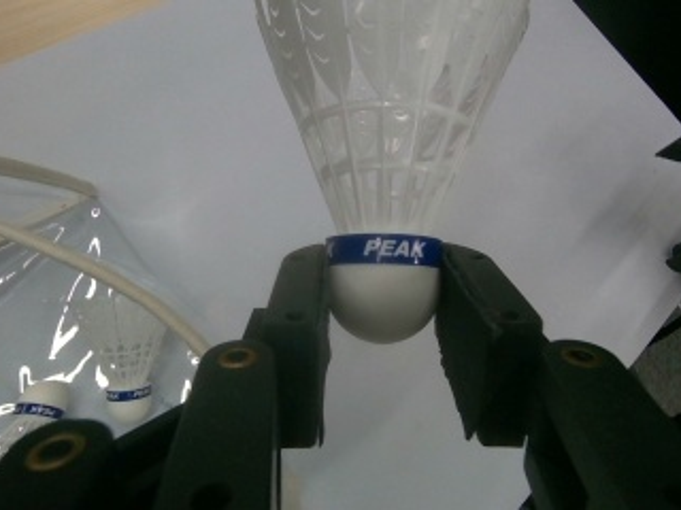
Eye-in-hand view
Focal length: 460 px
> What's the camera's distance to point (371, 349), in inches?
approx. 14.0 in
> depth from camera for point (188, 428)
In inches, please.
approx. 2.2 in
> Assess if point (518, 370) is at a larger distance from the camera than point (92, 64). Return a boolean.
false
> Is point (24, 328) at a shallower depth than point (107, 281)? Return a boolean.
false
> Is point (411, 419) less than 18 in out from the lens? Return a boolean.
true
